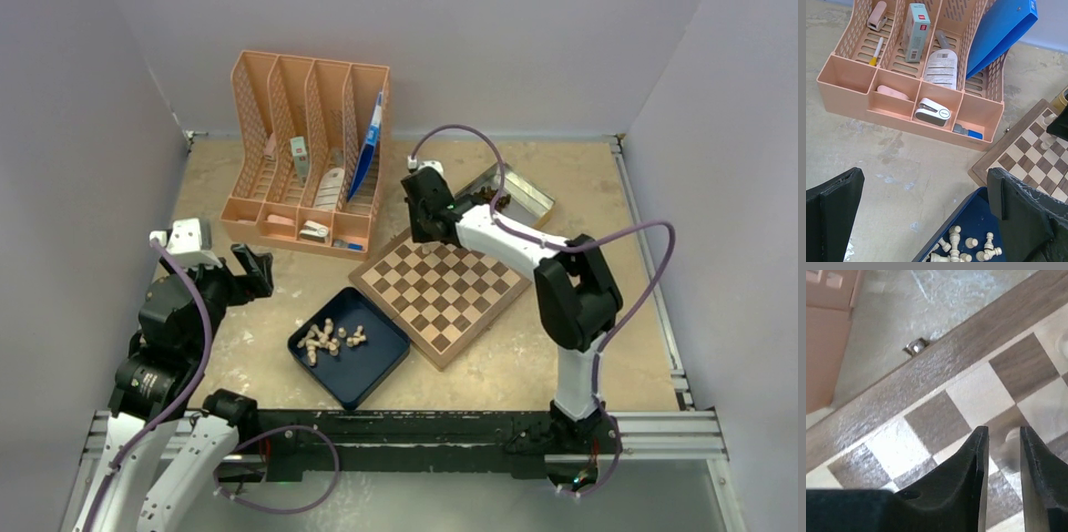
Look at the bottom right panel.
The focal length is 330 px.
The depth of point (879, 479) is 21.8 centimeters.
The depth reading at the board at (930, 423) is 20.3 centimeters.
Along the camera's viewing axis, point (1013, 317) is 17.8 centimeters out.
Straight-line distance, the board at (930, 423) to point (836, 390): 7.6 centimeters.
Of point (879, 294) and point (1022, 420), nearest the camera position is point (1022, 420).
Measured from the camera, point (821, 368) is 21.4 centimeters away.
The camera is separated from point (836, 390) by 24.0 centimeters.
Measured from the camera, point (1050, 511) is 5.5 centimeters away.
